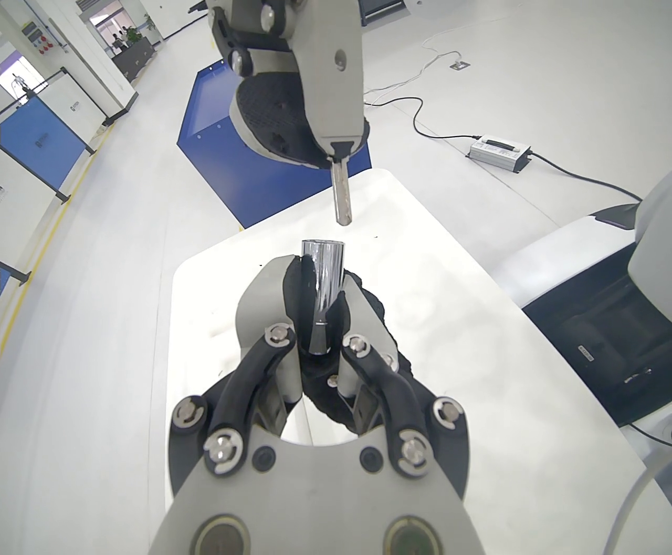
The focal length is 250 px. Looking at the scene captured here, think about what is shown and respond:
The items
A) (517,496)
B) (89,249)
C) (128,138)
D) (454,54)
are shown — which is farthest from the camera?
(128,138)

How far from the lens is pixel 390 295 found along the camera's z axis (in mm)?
425

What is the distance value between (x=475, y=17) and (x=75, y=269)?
465.7 centimetres

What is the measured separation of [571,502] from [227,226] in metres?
1.83

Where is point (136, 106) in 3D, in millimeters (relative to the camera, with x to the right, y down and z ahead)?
(-3768, -3547, 4797)

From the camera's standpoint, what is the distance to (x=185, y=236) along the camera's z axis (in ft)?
5.94

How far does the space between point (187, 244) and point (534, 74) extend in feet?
8.93

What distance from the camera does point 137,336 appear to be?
1.43 meters

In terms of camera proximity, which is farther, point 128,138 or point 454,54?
point 128,138

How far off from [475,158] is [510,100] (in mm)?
634

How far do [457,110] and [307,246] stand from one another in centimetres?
212.9

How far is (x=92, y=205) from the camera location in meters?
2.79

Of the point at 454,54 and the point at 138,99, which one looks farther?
the point at 138,99

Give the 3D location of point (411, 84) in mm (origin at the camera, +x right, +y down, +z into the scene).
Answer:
(741, -1633, 2002)

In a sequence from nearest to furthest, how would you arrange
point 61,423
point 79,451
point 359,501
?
point 359,501, point 79,451, point 61,423

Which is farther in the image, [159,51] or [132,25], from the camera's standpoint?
[159,51]

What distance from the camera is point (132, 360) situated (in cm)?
134.3

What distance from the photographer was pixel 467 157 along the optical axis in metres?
1.40

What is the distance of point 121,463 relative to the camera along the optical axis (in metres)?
1.05

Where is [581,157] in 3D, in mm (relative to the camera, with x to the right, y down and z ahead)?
(1308, -622, 1153)

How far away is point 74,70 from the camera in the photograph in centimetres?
392.4

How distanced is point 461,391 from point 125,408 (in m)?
1.54

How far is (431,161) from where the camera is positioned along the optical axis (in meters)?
1.48
